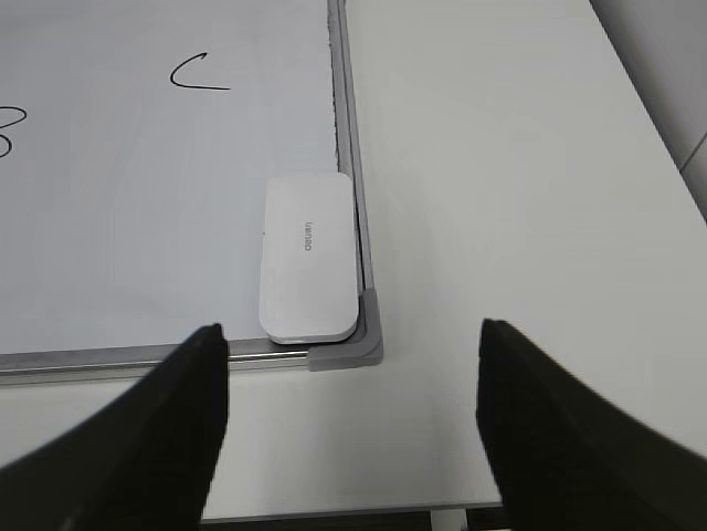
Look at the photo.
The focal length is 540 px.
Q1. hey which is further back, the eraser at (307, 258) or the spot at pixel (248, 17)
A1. The spot at pixel (248, 17).

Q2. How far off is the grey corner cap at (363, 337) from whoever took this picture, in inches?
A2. Around 12.8 in.

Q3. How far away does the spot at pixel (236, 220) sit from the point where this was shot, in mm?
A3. I'd say 390 mm.

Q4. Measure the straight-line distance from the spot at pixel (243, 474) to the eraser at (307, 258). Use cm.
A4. Looks like 13.3 cm.

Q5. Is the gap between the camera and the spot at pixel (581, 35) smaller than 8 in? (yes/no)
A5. no

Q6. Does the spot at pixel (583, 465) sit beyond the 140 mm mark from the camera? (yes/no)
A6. no

